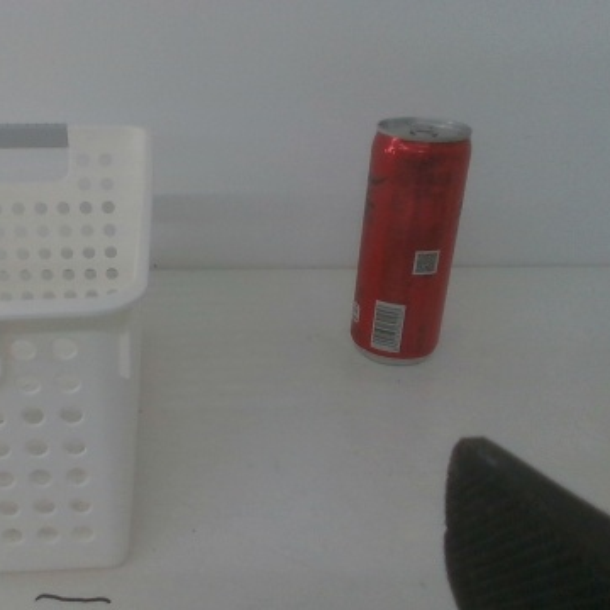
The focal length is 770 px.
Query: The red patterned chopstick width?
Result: I'd need a view that shows the red patterned chopstick, and this one doesn't.
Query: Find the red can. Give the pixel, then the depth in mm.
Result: x=409, y=241, 443 mm
